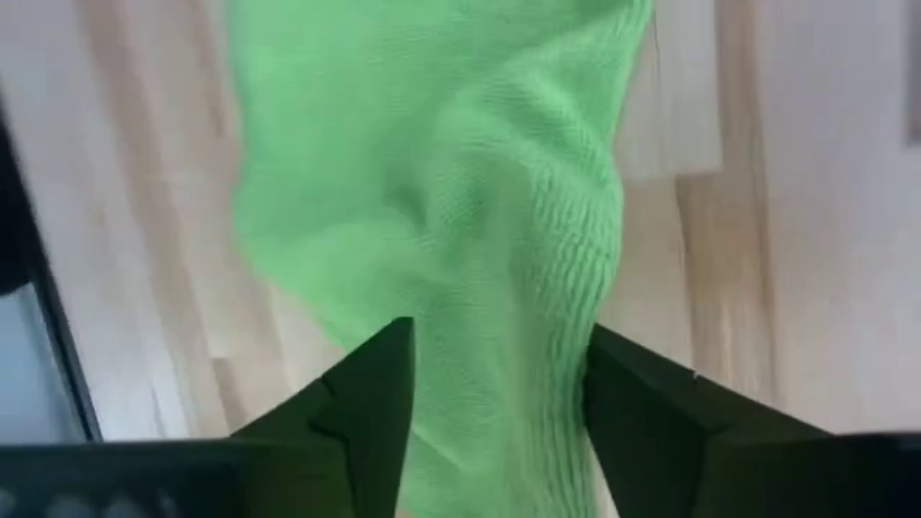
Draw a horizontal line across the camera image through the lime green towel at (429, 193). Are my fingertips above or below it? below
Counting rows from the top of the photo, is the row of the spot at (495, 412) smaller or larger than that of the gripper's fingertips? larger
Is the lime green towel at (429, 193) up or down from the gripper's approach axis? up
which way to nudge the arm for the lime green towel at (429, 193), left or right left
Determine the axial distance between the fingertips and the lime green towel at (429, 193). approx. 61 mm
